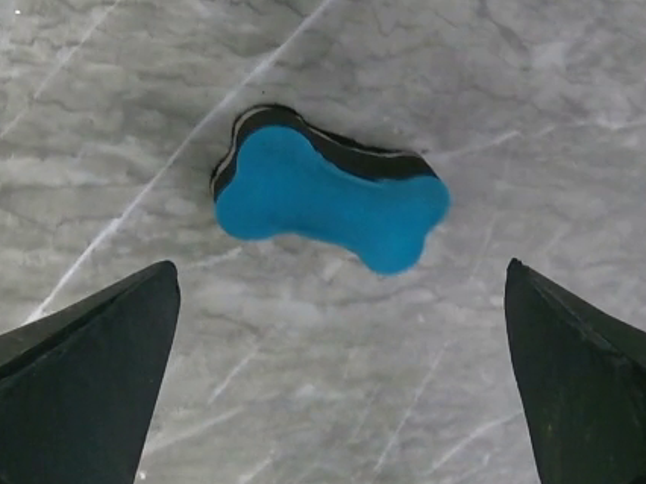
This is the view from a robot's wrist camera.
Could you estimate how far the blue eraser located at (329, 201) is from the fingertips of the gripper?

Approx. 1.4 inches

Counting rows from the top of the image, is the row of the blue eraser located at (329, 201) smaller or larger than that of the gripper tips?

Smaller

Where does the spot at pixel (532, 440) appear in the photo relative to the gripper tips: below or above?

Below

